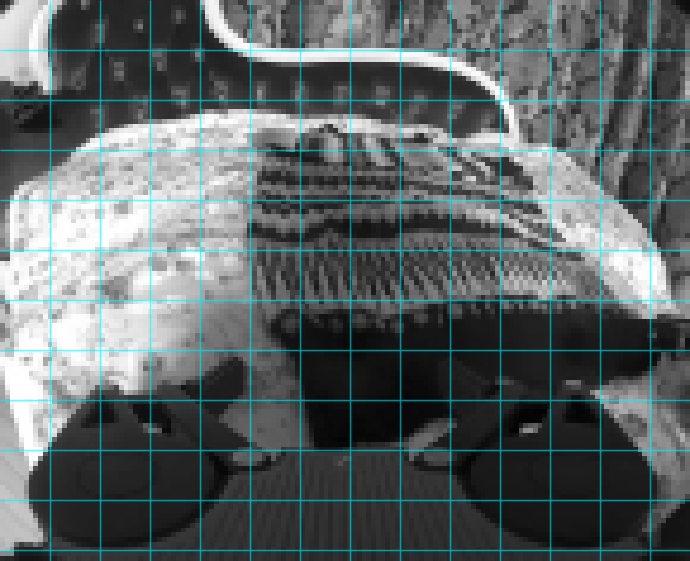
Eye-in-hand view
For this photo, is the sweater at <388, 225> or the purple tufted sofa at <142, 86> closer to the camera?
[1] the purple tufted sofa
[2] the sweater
2
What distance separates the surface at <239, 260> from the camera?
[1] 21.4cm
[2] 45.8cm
1
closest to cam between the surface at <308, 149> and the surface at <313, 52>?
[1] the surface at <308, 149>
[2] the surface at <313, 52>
1
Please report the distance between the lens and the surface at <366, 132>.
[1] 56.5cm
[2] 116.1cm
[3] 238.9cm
1
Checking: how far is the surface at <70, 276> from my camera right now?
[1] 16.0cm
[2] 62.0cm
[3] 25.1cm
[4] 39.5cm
3
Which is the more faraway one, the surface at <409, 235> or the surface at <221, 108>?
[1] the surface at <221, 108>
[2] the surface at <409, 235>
1
